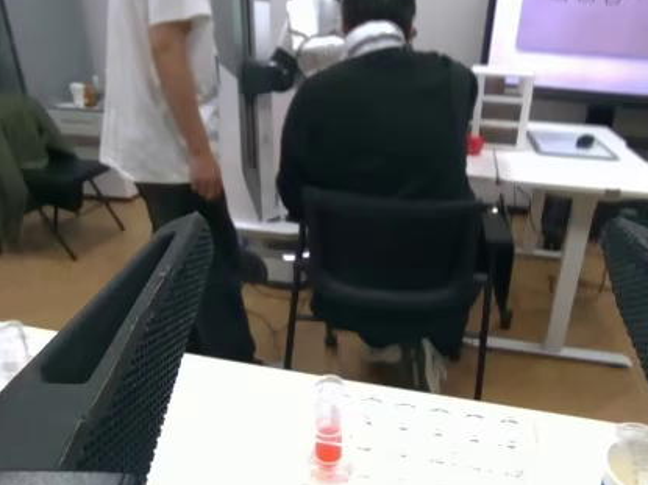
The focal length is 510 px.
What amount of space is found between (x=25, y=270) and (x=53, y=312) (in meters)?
0.499

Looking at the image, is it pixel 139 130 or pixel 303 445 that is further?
pixel 139 130

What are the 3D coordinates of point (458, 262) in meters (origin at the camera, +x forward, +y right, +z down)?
(1.220, 0.331, 0.050)

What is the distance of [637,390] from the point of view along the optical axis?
1.667 metres

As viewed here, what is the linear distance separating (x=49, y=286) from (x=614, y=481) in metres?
2.507

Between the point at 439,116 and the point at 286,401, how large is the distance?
2.761 ft

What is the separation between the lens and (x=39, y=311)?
2223mm

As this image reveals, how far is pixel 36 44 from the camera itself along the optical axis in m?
3.213

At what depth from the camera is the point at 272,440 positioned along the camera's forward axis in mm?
591

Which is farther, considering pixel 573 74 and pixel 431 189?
pixel 573 74

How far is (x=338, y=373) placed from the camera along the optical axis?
1821 mm

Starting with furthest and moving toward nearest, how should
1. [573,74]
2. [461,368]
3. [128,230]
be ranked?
[128,230]
[573,74]
[461,368]

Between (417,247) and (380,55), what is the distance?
1.552 ft

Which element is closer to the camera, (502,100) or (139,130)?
(139,130)

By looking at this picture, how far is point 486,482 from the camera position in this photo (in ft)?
1.686

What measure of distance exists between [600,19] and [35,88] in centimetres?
324.2

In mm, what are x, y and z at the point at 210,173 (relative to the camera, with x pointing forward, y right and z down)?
(1245, -268, -164)

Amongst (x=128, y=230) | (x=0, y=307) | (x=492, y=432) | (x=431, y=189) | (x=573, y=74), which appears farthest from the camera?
(x=128, y=230)

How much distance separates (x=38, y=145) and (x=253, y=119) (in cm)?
129.6

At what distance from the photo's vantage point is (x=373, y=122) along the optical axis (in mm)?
1230

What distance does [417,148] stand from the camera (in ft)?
4.038

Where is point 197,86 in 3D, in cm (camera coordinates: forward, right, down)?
(121.8, -29.1, -36.3)

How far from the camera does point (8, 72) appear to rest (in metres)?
3.101
